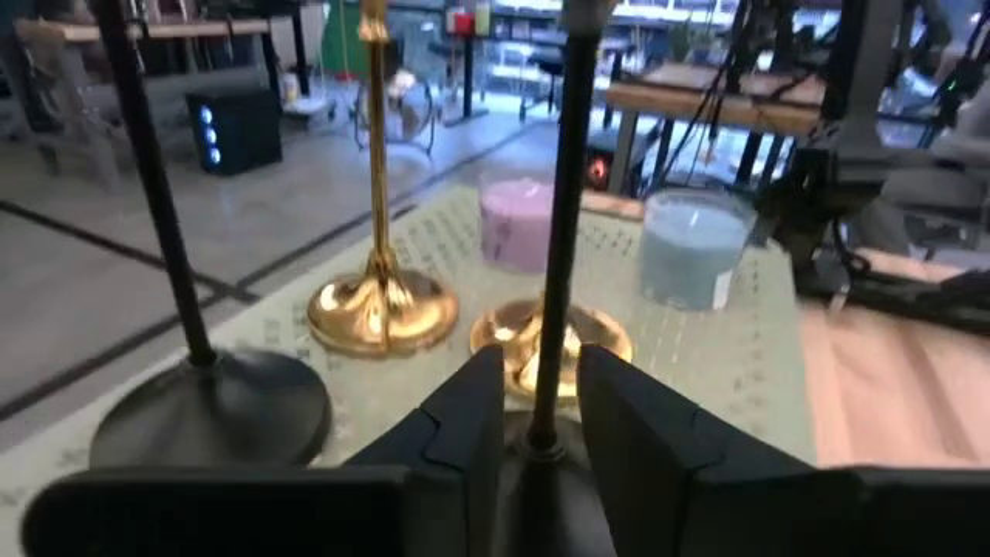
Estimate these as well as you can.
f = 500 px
to reach the gold holder at pixel (382, 310) do the jaws go right? Reply YES or NO. Answer: NO.
Tell me the distance from the camera to the black holder at pixel (232, 410). Reply in plain English. Answer: Looking through the camera, the black holder at pixel (232, 410) is about 0.179 m away.
Tell me how much farther the gripper must advance to line up with the gold holder at pixel (382, 310). Reply in plain English. Answer: Depth-wise, along the approach, the gold holder at pixel (382, 310) lies in front of the fingers by 0.117 m.
